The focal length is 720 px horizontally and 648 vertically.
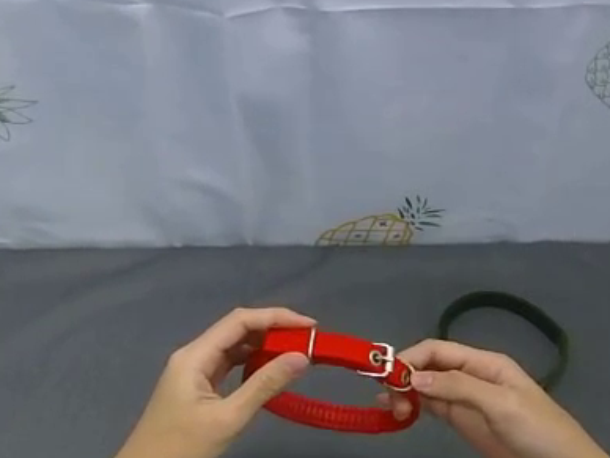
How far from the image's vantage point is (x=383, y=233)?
2.350 ft

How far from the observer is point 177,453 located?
1.209 feet

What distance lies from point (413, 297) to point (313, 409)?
235 mm

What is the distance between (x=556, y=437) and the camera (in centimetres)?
38.1

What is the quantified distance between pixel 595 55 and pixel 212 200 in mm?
363

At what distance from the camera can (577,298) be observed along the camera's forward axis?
2.174 feet

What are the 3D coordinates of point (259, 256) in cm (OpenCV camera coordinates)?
(-4.5, 3.0, 72.5)

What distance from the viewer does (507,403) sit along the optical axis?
1.268ft

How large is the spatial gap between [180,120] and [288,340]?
0.29 metres

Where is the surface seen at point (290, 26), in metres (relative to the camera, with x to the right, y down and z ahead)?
(-0.011, -0.174, 0.554)

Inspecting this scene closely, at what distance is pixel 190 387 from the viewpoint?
38.2 centimetres

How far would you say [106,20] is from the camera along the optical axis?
550mm

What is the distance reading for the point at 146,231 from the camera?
71.9 cm

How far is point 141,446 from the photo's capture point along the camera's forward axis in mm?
373

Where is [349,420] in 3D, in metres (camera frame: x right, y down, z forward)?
(0.029, 0.135, 0.464)
